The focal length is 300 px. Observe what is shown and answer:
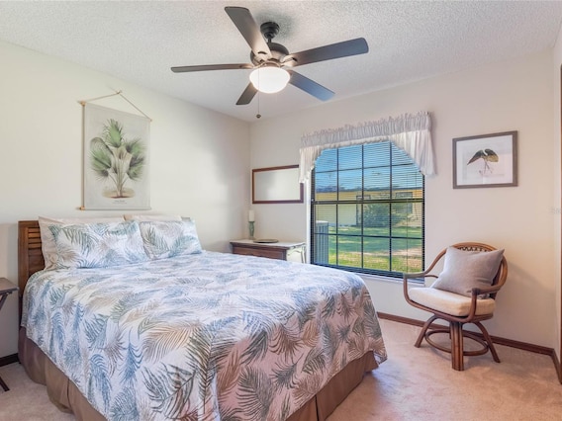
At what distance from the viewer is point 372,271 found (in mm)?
3714

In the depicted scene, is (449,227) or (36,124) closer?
(36,124)

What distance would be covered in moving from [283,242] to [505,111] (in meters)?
2.78

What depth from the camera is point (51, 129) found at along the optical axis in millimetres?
2637

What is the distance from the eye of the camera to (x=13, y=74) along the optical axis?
242 cm

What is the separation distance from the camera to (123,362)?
1286 mm

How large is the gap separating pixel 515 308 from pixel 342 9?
9.59ft

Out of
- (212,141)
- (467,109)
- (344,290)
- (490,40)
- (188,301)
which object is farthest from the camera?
(212,141)

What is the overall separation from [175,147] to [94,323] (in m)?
2.57

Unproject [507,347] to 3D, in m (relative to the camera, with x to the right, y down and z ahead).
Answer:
(2.03, 1.24, 2.82)

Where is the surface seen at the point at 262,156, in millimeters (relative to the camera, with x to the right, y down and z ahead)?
(-285, -821, 4601)

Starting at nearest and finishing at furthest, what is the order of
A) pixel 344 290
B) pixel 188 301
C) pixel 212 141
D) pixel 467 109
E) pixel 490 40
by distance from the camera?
pixel 188 301 → pixel 344 290 → pixel 490 40 → pixel 467 109 → pixel 212 141

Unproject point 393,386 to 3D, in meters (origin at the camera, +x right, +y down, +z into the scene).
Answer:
(0.78, 1.24, 2.16)

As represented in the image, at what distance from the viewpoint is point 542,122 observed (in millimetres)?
2707

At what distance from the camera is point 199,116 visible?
13.0ft

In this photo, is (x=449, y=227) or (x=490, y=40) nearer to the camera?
(x=490, y=40)

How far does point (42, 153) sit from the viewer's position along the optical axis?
2.58 m

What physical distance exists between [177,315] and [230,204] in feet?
10.3

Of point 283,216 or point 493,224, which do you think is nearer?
point 493,224

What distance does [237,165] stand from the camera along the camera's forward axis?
4.54 m

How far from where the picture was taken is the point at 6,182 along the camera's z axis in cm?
238

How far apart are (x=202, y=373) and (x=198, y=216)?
301 cm

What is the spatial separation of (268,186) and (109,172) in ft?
7.09
